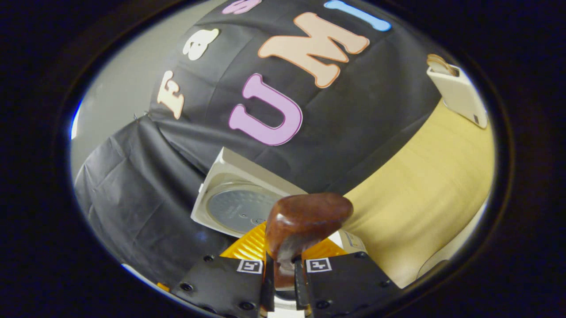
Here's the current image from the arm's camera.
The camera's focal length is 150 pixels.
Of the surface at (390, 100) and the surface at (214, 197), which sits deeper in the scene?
the surface at (390, 100)
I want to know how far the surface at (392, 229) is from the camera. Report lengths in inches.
9.4 inches
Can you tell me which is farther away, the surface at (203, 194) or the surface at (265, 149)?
the surface at (265, 149)
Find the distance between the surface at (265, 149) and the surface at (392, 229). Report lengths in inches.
22.9 inches
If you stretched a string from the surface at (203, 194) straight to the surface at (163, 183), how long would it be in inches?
21.4 inches
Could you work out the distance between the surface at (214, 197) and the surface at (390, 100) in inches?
25.6 inches
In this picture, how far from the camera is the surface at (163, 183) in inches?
20.2 inches
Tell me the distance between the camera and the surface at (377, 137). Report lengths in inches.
18.8 inches
